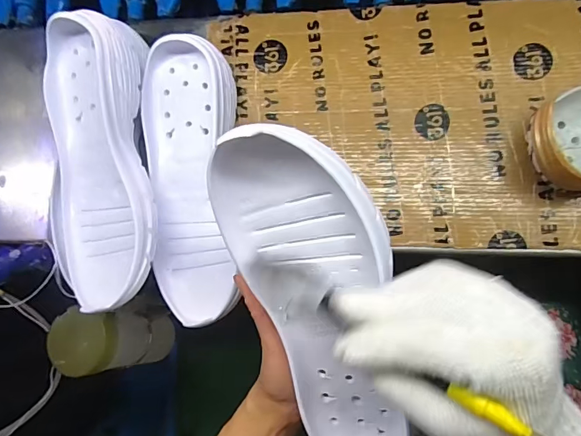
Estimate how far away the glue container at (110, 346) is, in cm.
49.5
